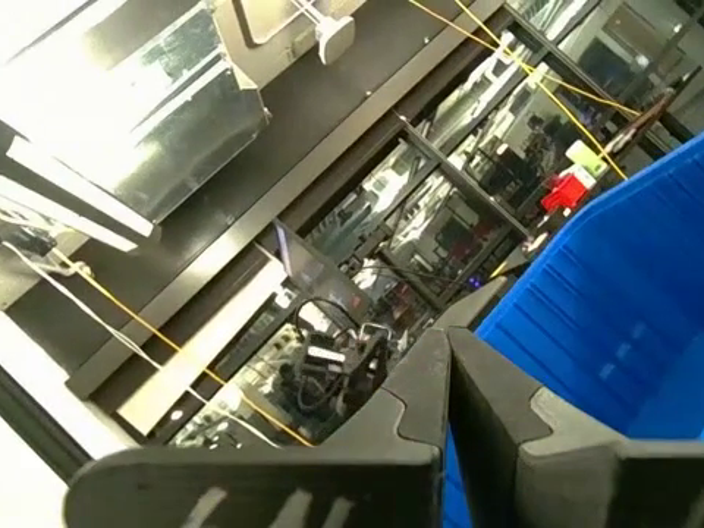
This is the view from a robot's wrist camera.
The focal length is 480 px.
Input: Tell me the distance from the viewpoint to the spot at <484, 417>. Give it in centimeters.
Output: 7.0 centimeters
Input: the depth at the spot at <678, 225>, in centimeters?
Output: 46.6 centimeters
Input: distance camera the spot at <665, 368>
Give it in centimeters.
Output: 51.2 centimeters
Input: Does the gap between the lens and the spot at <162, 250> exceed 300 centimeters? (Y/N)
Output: Y
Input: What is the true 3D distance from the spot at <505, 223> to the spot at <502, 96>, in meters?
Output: 1.273 meters
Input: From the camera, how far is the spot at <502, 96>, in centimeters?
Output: 423.8 centimeters
